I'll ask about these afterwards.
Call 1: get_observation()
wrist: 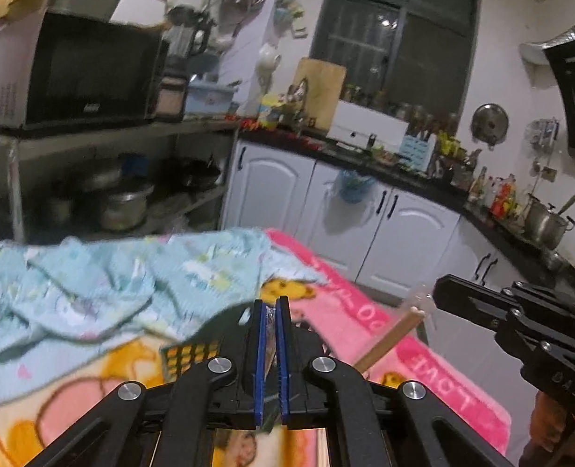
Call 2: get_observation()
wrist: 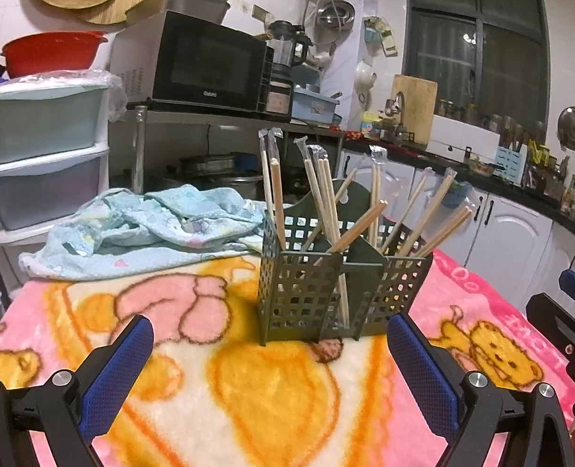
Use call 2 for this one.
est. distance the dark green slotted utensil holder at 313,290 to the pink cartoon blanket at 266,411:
4.7in.
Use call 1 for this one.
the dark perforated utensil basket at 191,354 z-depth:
9.9in.
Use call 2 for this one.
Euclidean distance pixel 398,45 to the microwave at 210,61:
64.9in.
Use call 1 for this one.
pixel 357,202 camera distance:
54.2in.
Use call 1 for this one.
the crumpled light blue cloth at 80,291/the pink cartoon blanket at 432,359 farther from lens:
The pink cartoon blanket.
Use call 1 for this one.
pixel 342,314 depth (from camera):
21.5in.
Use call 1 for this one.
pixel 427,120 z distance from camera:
65.9in.
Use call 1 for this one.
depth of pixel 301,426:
2.5in.
